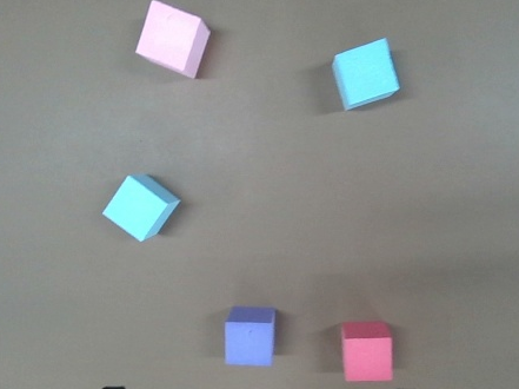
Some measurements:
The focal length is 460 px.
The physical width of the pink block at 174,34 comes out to 7.3cm.
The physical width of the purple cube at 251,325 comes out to 6.3cm.
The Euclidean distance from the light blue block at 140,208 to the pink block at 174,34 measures 20.9cm.
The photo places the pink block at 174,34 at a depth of 52.8cm.
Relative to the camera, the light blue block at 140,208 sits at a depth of 56.5cm.
